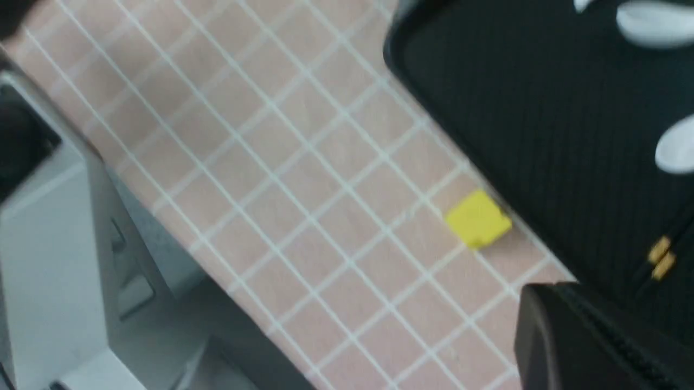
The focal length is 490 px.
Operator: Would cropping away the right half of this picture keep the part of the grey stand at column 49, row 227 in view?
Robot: yes
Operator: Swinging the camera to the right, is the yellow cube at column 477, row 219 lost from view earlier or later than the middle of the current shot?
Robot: later
